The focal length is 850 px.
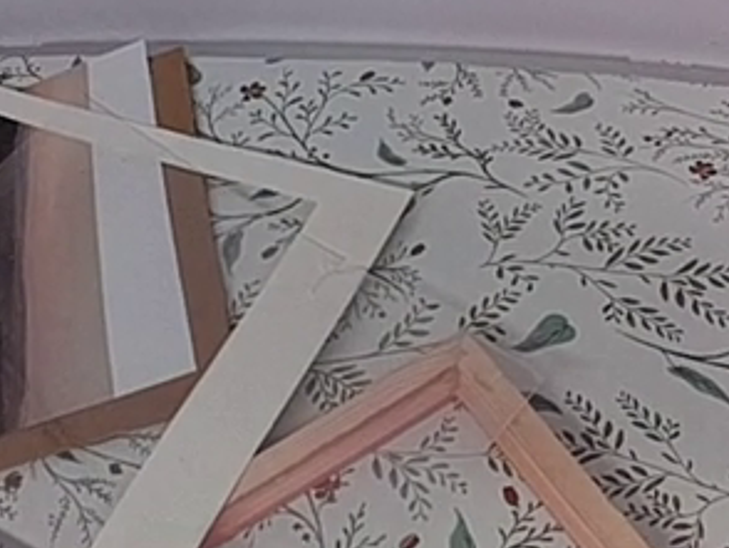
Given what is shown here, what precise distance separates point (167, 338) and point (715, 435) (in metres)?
0.286

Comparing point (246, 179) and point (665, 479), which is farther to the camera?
point (246, 179)

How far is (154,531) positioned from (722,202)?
34.5 cm

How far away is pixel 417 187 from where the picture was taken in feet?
1.602

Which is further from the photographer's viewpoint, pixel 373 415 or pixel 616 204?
pixel 616 204

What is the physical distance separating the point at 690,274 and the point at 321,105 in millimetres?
260

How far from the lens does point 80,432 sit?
42.7cm

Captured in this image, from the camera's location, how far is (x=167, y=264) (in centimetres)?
48.6

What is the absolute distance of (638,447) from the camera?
37.0 cm

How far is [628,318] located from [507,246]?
7.8 cm

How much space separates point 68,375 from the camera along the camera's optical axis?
449 mm

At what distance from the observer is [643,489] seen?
35.7 cm

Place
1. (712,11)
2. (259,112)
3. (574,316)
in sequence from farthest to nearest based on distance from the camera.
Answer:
(259,112) > (712,11) > (574,316)

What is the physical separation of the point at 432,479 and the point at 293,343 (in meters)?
0.106

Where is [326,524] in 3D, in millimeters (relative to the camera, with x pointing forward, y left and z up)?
(378, 19, -115)

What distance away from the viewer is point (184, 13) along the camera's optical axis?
0.613m

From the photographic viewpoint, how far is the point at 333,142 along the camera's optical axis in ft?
1.711

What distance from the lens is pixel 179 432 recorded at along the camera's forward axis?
0.413 metres

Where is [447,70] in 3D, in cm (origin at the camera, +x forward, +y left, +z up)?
(54.5, -5.4, 13.4)

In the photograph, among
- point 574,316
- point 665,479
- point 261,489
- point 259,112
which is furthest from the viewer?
point 259,112

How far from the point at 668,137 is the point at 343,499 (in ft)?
0.925

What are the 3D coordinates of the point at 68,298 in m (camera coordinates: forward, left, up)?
(0.482, 0.176, -0.015)

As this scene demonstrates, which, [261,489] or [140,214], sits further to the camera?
[140,214]
